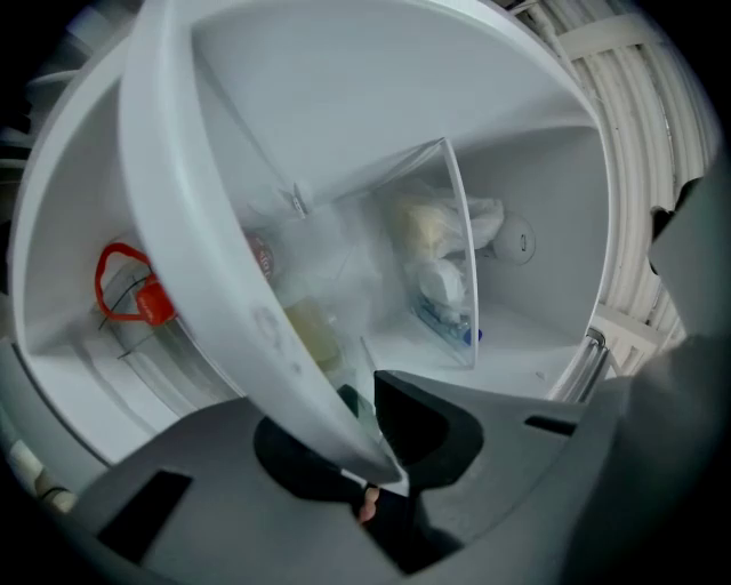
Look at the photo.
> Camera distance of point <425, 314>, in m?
~0.472 m
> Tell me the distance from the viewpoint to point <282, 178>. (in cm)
~15.3 cm
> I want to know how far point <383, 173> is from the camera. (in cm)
~28.0 cm
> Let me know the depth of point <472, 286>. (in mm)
~241 mm
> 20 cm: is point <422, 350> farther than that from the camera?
yep
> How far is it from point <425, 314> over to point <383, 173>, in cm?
~36.9 cm
